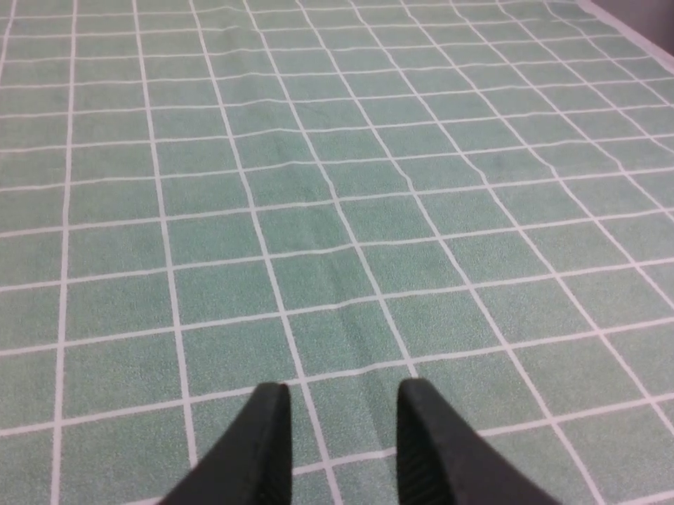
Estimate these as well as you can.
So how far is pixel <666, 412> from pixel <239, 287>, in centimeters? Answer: 19.5 cm
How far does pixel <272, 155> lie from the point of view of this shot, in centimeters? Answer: 39.5 cm
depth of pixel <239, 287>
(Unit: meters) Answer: 0.306 m
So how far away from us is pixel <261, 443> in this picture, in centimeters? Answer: 9.0 cm
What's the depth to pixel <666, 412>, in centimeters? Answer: 27.3 cm
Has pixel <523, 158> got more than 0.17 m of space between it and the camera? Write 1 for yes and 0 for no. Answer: 1
